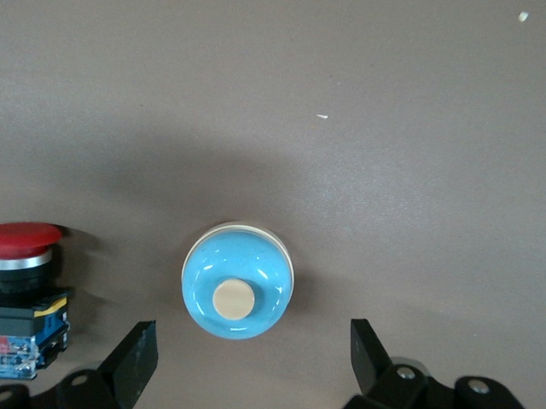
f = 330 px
Compared with the fingertips, the red-capped push button sits off to the side by 117 mm left.
The up/down offset of the red-capped push button from the tool axis, in the gripper's frame, is 41 mm up.
The estimated depth of the red-capped push button from the camera is 166 mm.
